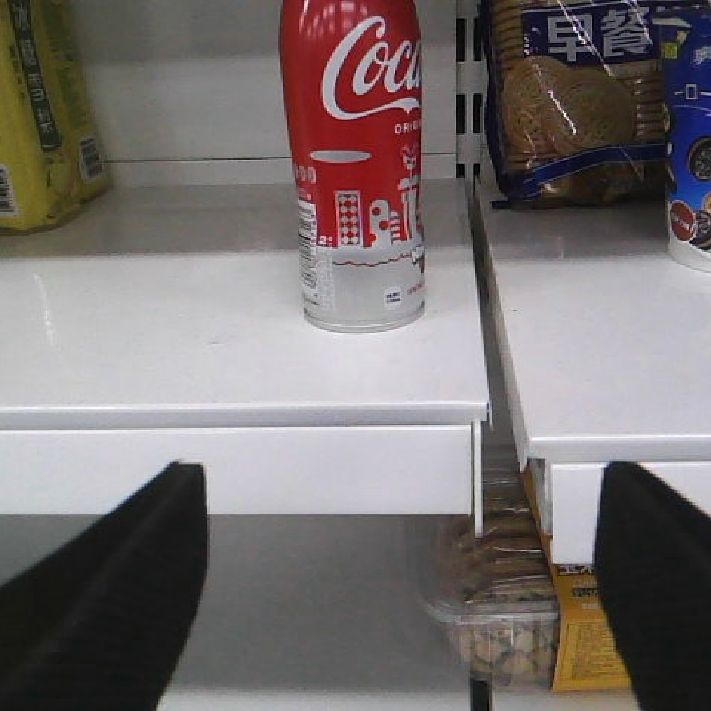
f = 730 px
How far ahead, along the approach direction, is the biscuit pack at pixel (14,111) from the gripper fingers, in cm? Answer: I'd say 34.2 cm.
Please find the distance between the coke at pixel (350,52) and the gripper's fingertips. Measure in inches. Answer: About 7.0 in from the coke at pixel (350,52).
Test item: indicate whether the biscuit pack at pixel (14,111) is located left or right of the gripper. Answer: I'm going with left.
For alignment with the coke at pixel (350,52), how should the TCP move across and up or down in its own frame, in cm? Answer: Move 1.7 cm to the left and 7.0 cm up.
